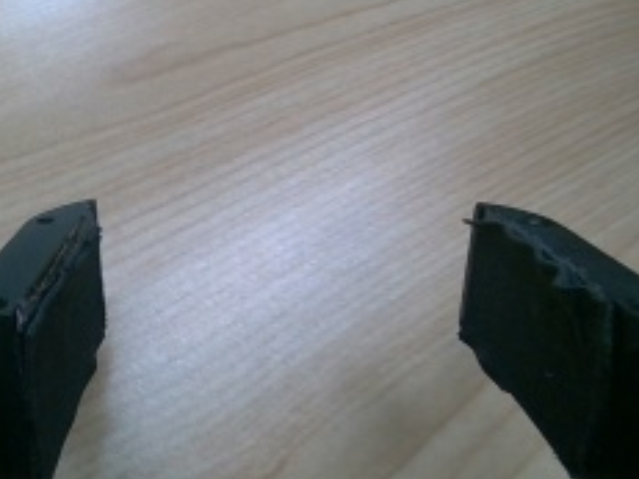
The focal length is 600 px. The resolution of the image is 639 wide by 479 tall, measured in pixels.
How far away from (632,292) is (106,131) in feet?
0.34

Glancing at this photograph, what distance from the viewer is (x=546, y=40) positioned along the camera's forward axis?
17.9 centimetres

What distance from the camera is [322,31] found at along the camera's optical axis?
0.16m

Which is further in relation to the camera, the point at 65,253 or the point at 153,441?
the point at 153,441

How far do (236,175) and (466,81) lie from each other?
0.228 feet

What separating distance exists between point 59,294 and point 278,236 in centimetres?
6.3

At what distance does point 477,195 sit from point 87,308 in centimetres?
9.8

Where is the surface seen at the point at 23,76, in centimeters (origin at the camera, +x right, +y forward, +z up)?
(-6.9, 13.1, 3.8)

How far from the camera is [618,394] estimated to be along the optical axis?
0.07m

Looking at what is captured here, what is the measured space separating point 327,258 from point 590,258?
57mm

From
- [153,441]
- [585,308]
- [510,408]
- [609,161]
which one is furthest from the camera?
[609,161]

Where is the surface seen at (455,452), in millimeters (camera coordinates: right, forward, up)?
(25, 119, -40)

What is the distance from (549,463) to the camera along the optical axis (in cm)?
12.3

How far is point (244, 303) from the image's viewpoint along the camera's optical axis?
0.12m

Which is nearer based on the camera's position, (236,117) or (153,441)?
(153,441)

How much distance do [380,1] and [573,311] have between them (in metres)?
0.12

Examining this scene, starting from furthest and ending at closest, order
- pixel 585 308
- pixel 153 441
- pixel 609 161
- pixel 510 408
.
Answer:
pixel 609 161
pixel 510 408
pixel 153 441
pixel 585 308

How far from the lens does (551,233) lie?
0.09m

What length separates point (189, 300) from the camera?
0.12m

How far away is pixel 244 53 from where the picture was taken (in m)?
0.15

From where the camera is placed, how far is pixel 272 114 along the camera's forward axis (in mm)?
144

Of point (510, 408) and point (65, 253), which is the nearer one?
point (65, 253)

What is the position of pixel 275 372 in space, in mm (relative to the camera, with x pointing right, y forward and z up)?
(-9, 117, -26)
